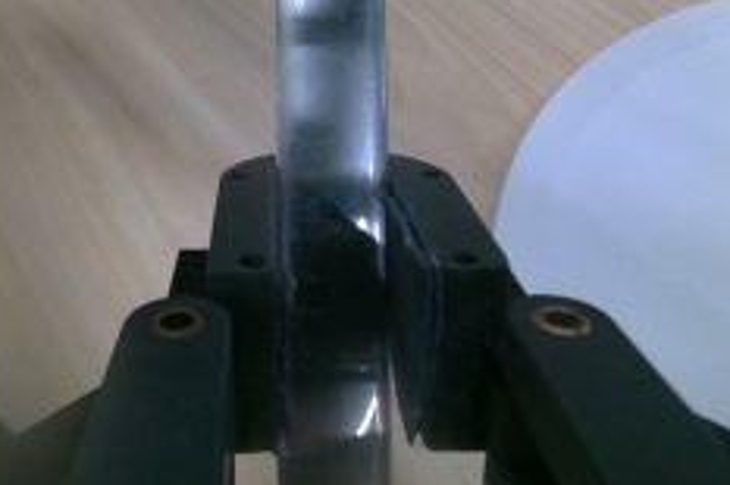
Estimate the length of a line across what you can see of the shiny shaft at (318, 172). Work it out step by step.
True size ≈ 1.3 cm
Edge pixels: (280, 172), (383, 172)
Size in the image = 383 − 280 = 103 px
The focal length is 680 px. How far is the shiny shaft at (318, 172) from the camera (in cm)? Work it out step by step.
Distance = focal length × true size ÷ size in the image = 680 × 1.3 ÷ 103 = 8.6 cm
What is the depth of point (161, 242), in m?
0.209
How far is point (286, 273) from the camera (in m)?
0.084
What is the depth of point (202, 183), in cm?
21.9
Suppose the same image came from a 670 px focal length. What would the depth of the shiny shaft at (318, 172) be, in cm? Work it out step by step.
Distance = focal length × true size ÷ size in the image = 670 × 1.3 ÷ 103 = 8.5 cm
